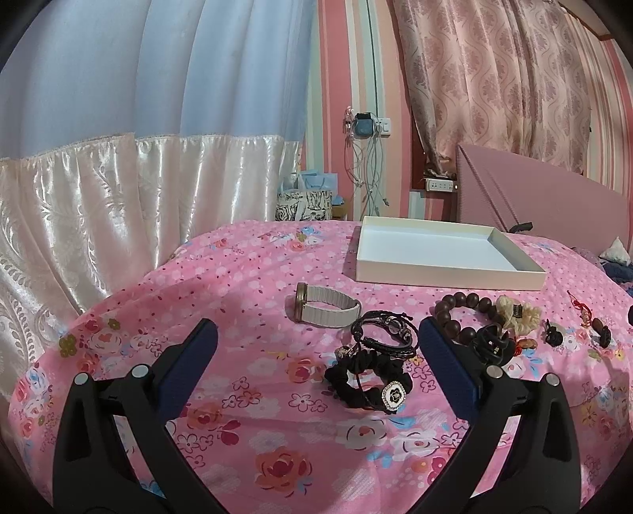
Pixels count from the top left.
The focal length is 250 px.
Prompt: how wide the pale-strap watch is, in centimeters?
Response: 7.1

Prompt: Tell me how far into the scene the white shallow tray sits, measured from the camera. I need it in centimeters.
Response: 44.0

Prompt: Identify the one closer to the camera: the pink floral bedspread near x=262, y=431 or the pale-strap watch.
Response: pink floral bedspread

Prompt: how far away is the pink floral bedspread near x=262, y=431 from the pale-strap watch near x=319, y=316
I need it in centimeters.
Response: 13.4

